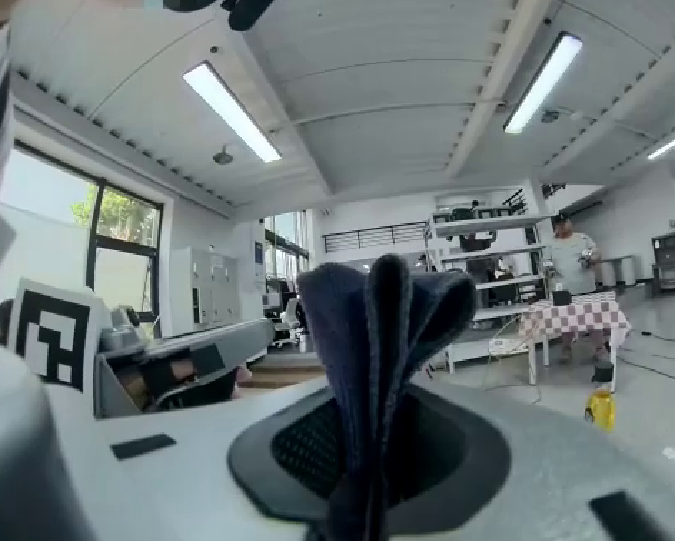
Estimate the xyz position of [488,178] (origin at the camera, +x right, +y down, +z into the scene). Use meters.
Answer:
(2.390, -1.510, 2.772)

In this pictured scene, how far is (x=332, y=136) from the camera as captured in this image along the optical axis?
2.196 m

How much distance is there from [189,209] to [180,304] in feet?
4.543

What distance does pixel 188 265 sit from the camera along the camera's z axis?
7.748 ft

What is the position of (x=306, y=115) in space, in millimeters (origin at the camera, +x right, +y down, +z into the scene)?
(-344, -1513, 1851)

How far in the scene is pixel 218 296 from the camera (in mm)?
2703

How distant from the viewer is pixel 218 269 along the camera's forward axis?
109.24 inches

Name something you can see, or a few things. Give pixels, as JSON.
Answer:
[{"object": "cloth", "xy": [379, 337]}]

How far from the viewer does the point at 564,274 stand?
4.685 ft

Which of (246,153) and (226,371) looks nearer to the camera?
(226,371)

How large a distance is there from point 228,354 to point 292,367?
317.1 centimetres

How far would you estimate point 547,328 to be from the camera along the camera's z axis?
1288 millimetres

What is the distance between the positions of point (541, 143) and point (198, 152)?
4.523m

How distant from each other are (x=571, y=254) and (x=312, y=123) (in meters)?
2.951

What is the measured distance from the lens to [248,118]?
1.446m

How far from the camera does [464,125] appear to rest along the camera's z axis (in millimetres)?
1923

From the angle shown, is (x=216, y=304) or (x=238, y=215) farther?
(x=238, y=215)

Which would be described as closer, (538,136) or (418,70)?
(418,70)
